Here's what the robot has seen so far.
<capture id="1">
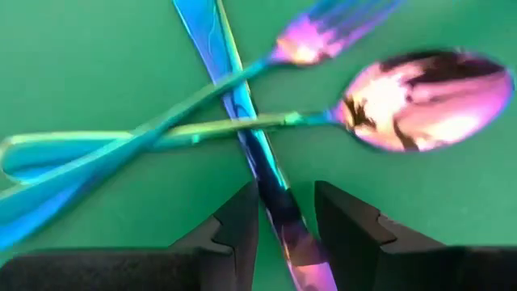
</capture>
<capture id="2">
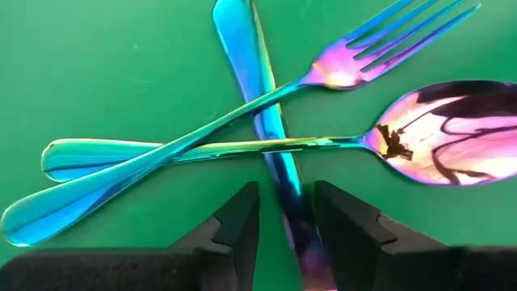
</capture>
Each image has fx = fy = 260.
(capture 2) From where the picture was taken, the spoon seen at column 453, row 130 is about 4.0 in away.
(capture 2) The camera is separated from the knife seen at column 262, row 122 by 4.1 in.
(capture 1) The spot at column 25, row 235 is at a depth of 3.9 in.
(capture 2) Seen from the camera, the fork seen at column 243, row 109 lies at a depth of 4.1 in.
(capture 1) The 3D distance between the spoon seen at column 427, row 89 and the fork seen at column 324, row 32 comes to 1.9 in.
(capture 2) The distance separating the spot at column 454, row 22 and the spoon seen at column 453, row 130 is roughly 2.0 in.
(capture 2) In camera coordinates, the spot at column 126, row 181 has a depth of 4.0 in.
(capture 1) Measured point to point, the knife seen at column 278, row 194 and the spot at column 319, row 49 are 2.5 in apart.
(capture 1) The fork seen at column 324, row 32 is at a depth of 4.4 in.
